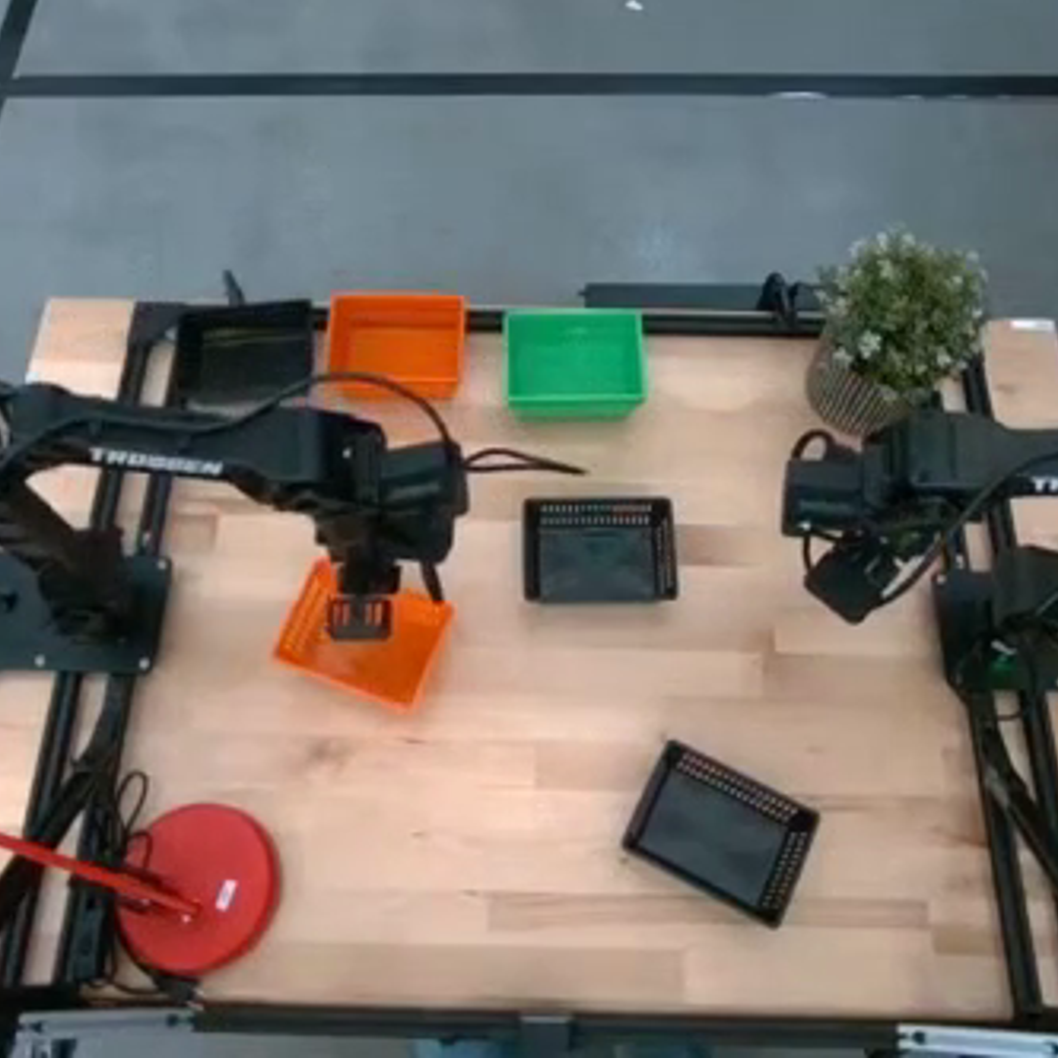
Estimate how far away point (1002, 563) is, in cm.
93.2
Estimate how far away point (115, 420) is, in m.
0.692
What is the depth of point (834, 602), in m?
0.886
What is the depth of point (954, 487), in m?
0.709
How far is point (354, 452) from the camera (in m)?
0.798
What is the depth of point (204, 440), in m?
0.718
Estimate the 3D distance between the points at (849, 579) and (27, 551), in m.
0.692
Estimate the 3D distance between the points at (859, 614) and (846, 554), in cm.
6.4
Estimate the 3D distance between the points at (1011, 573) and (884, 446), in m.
0.239
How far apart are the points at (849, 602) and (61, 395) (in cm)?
64.6
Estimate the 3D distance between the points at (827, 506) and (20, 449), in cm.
58.3
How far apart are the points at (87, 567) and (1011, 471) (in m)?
0.757
